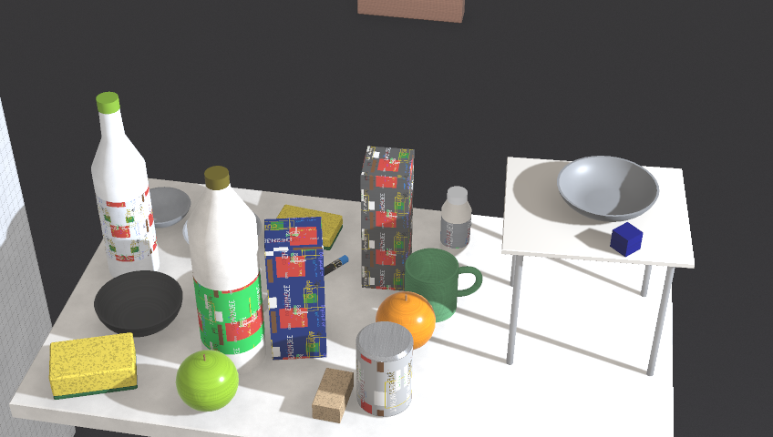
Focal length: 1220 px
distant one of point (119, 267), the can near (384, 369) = Point (119, 267)
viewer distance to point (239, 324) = 1.61 metres
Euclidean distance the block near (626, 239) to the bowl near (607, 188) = 0.14 metres
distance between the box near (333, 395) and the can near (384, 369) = 0.09 metres
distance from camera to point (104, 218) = 1.75 metres
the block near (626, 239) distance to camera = 1.51 metres
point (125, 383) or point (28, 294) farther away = Point (28, 294)
